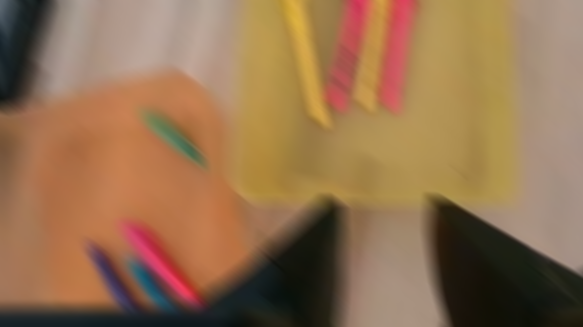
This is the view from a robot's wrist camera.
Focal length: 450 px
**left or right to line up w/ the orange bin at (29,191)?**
left

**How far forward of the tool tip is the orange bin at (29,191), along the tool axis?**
9.3 in

